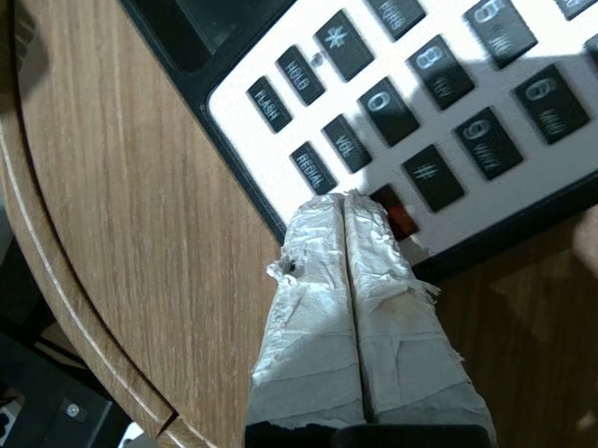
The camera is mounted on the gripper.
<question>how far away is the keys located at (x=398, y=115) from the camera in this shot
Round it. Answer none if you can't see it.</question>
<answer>The depth is 11 centimetres.</answer>
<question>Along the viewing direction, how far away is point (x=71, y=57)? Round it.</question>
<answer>Maybe 17 centimetres.</answer>
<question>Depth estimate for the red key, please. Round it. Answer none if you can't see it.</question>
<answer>I'd say 12 centimetres.</answer>
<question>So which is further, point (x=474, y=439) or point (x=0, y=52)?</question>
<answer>Point (x=0, y=52) is further.</answer>
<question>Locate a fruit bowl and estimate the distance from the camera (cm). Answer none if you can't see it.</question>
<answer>none</answer>
